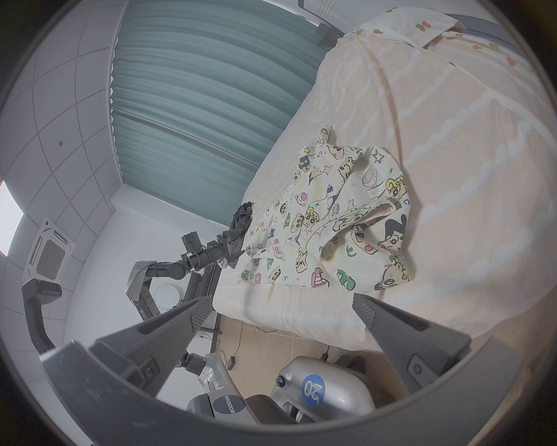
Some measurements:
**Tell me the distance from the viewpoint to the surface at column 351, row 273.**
0.164 metres.

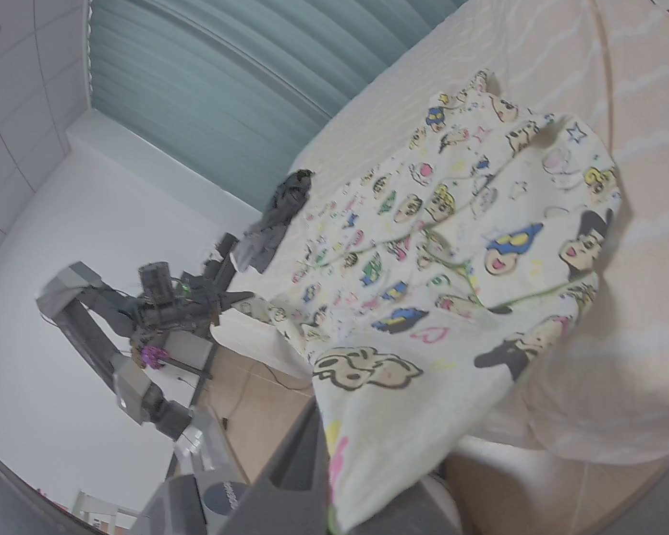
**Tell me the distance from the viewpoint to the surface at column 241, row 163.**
2.327 metres.

